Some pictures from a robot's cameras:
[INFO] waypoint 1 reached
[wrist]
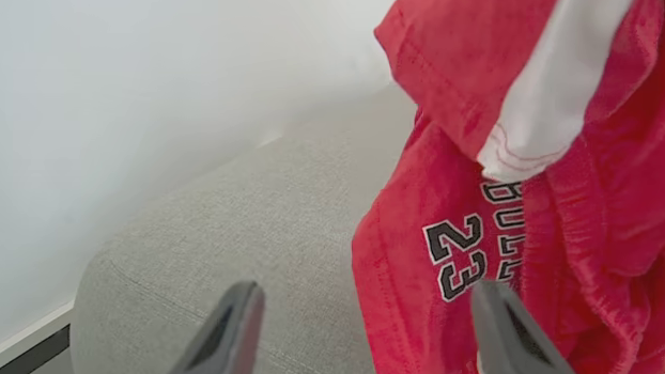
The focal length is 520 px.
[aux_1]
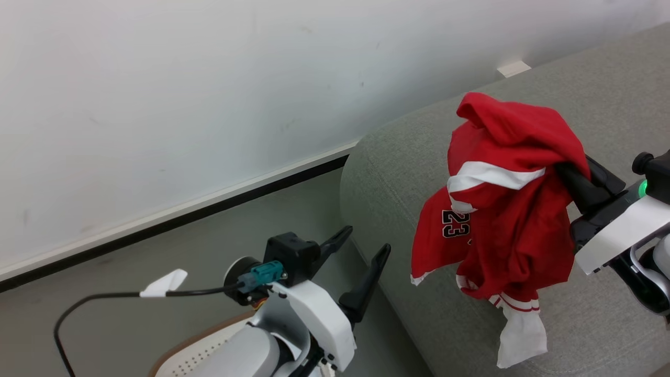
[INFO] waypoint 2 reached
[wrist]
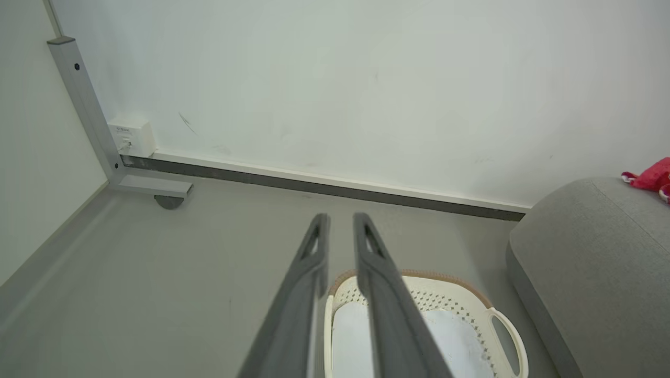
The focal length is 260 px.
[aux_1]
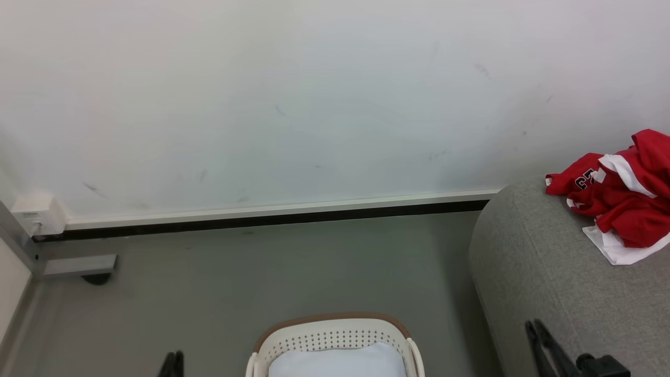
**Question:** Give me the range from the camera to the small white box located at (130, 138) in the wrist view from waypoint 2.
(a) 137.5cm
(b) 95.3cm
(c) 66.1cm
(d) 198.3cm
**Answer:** c

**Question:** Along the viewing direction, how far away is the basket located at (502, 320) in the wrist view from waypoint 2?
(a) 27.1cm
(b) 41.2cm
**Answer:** b

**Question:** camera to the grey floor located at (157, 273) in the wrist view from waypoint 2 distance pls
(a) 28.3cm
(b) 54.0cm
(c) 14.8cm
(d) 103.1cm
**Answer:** b

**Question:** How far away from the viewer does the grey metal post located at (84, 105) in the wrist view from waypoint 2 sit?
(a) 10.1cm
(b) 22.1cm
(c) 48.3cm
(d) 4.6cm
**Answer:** c

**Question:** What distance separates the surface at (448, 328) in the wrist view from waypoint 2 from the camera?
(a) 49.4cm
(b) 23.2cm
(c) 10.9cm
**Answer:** a

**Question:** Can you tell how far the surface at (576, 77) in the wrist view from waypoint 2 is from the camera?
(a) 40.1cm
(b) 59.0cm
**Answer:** b

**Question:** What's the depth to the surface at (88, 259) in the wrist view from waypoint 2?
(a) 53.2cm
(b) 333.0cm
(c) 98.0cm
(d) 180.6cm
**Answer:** a

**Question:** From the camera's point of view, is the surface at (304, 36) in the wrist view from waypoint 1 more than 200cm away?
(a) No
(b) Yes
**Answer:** a

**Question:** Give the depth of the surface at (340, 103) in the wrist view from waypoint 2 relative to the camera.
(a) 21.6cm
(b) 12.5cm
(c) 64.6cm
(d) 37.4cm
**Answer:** c

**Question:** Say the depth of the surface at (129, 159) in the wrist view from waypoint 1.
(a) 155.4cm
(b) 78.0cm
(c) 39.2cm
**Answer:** b

